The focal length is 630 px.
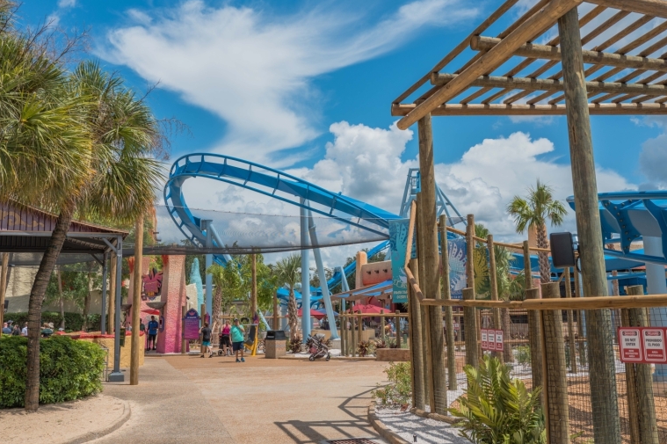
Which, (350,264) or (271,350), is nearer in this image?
(271,350)

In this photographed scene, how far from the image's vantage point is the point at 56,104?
7.89m

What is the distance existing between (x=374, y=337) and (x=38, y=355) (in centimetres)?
2296

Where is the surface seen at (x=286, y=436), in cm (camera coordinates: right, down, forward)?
(-57, 256, 769)

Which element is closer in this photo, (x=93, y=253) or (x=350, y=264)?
(x=93, y=253)

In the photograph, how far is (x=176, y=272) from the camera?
28.9m

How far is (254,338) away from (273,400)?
14821 mm

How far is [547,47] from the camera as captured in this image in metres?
6.48

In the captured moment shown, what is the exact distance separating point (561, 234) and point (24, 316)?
1534 inches

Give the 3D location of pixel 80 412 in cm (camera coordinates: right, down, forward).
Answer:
(-354, 266, 902)

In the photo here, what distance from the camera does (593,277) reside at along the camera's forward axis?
16.8ft

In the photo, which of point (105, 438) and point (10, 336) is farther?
point (10, 336)

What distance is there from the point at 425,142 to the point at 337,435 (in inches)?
153

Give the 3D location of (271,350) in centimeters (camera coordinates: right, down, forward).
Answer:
(-228, 475, 2372)

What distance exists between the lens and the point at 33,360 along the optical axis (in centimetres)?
920

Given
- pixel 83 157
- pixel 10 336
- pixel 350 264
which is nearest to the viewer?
pixel 83 157

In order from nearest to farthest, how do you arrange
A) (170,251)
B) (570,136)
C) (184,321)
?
(570,136), (170,251), (184,321)

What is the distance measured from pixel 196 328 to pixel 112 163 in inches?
741

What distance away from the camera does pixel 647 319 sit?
4.94 meters

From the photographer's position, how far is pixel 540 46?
6.44m

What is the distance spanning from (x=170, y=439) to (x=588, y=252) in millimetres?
5283

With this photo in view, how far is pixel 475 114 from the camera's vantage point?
27.5ft

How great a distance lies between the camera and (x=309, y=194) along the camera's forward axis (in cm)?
3077
